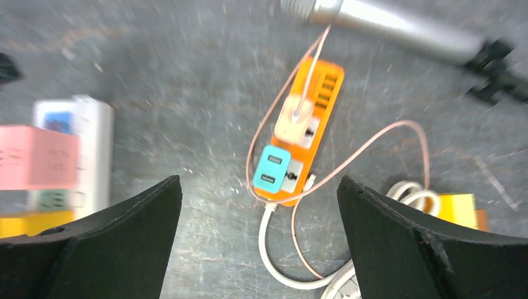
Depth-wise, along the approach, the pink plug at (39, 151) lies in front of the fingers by 7.8 cm.
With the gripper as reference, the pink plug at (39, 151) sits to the left.
